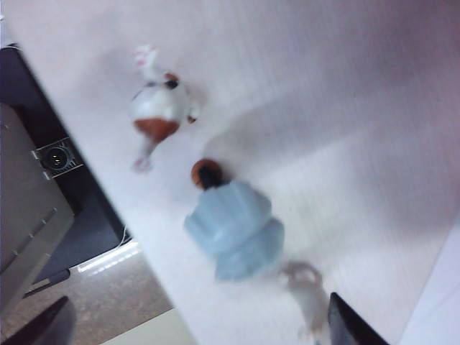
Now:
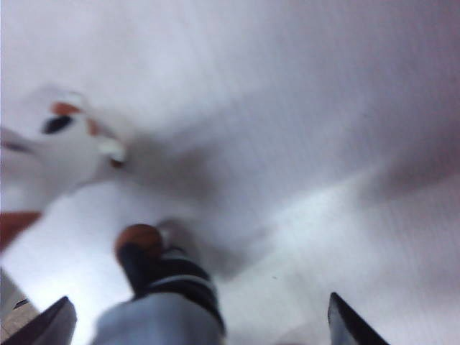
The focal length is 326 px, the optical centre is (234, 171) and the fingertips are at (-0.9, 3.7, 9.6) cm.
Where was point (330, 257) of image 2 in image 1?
[329, 194]
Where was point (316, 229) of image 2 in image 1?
[320, 173]
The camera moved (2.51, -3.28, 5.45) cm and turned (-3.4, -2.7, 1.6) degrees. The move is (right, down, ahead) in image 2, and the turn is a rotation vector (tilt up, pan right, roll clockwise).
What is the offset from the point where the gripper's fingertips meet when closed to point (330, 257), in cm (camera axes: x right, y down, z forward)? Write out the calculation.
Match in image 1: (329, 194)
Lens distortion: small
With the camera's turn undone = (329, 194) rotated by (3.4, 2.7, -1.6) degrees = (346, 172)
Shift in y = 172 − 257 = -85 px
Pixels from centre = 172 − 171 = 1 px
Depth = (focal length × move down − pixels from centre × move ahead) ÷ shift = (326 × (-3.28) − 1 × 5.45) ÷ (-85) = (-1069.28 − 5.45) ÷ (-85) = -1074.73 ÷ (-85) = 12.6 cm
Right of the camera = (x − centre x) × depth ÷ focal length = (330 − 234) × 12.6 ÷ 326 = 3.7 cm
Down from the camera = (y − centre y) × depth ÷ focal length = (257 − 171) × 12.6 ÷ 326 = 3.3 cm
From the fingertips = (right, down, depth) − fingertips = (3.7, 3.3, 12.6) − (-0.9, 3.7, 9.6) = (4.6, -0.4, 3.0) cm
Is that point where the fingertips would close? no
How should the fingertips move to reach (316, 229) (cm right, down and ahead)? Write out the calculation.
Match in image 1: (320, 173)
Lens distortion: small
With the camera's turn undone = (320, 173) rotated by (3.4, 2.7, -1.6) degrees = (337, 151)
Shift in y = 151 − 229 = -78 px
Pixels from centre = 151 − 171 = -20 px
Depth = (focal length × move down − pixels from centre × move ahead) ÷ shift = (326 × (-3.28) − (-20) × 5.45) ÷ (-78) = (-1069.28 − (-109)) ÷ (-78) = -960.28 ÷ (-78) = 12.3 cm
Right of the camera = (x − centre x) × depth ÷ focal length = (316 − 234) × 12.3 ÷ 326 = 3.1 cm
Down from the camera = (y − centre y) × depth ÷ focal length = (229 − 171) × 12.3 ÷ 326 = 2.2 cm
From the fingertips = (right, down, depth) − fingertips = (3.1, 2.2, 12.3) − (-0.9, 3.7, 9.6) = (4.0, -1.5, 2.7) cm
Is that point where the fingertips would close? no
